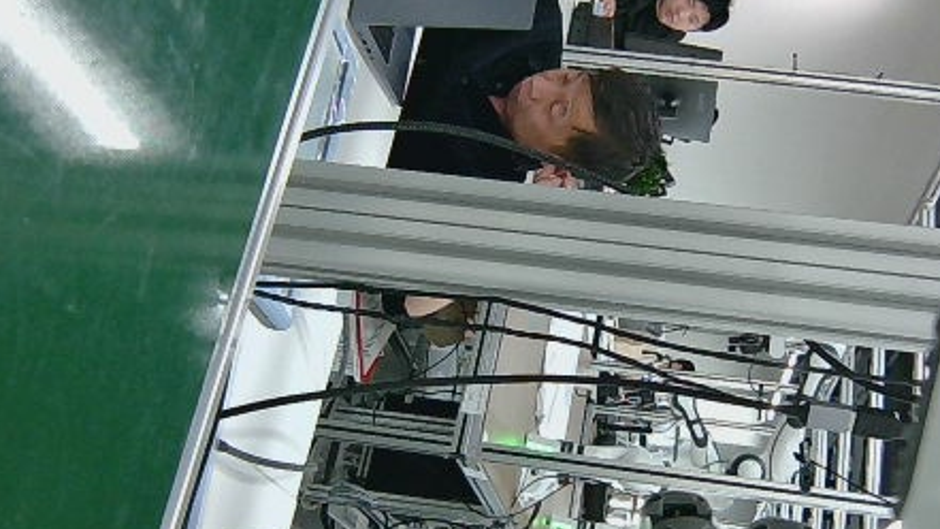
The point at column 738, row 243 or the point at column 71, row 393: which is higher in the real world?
The point at column 738, row 243.

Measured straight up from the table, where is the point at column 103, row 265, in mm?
Around 0 mm.

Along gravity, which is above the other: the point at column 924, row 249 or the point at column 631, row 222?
The point at column 924, row 249.

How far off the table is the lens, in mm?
Around 158 mm.

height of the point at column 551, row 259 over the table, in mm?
Around 92 mm.

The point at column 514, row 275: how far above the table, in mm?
Around 73 mm.

